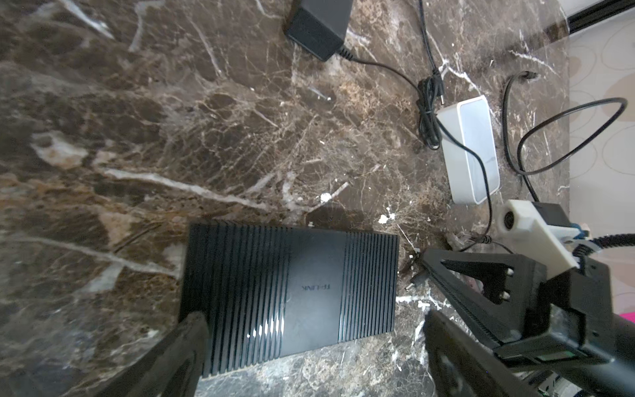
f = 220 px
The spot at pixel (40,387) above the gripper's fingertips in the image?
No.
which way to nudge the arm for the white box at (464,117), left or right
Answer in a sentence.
Relative to the end effector, the white box at (464,117) falls on the right.
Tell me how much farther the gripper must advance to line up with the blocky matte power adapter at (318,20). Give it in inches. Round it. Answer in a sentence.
The remaining forward travel before the fingers are even with the blocky matte power adapter at (318,20) is 4 in.
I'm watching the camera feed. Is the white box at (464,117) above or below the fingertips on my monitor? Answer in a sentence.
In the image, the white box at (464,117) is above the fingertips.
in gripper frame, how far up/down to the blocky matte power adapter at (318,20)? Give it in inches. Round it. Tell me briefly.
You'd move 5 in up.
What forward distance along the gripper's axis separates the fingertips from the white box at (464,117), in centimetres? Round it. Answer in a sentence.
The forward distance from the fingertips along the approach axis to the white box at (464,117) is 18 cm.
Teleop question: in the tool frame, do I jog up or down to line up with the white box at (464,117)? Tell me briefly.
Go up.
